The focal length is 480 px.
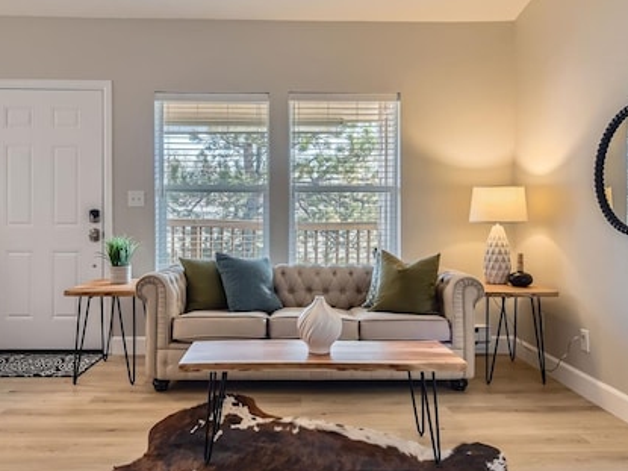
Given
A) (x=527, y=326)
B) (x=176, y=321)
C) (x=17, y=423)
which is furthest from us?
(x=527, y=326)

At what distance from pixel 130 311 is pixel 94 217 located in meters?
0.80

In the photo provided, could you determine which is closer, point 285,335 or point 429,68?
point 285,335

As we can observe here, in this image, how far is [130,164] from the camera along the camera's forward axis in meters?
3.77

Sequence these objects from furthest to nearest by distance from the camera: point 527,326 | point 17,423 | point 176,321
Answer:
point 527,326
point 176,321
point 17,423

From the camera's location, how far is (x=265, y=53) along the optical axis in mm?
3817

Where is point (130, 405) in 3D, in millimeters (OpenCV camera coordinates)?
(-1052, 972, 2729)

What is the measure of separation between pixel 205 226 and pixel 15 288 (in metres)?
1.56

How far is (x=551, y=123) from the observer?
3377 mm

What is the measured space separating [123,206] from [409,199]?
2281 mm

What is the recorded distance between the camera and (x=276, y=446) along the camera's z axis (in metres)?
2.16

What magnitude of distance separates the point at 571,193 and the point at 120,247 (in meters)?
3.03

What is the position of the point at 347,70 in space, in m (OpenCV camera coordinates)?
(0.26, -1.32, 3.85)

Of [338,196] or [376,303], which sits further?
[338,196]

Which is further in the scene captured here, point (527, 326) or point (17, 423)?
point (527, 326)

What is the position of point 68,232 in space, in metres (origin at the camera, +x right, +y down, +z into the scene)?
(-1.95, -0.02, 3.75)

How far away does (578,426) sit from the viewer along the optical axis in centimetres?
251

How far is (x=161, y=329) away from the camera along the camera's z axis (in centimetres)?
294

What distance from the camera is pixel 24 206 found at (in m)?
3.72

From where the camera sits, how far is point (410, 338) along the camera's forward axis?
118 inches

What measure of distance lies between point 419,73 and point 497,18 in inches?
28.9

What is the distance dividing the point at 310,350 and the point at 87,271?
7.81ft

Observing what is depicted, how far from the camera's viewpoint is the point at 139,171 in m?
3.78
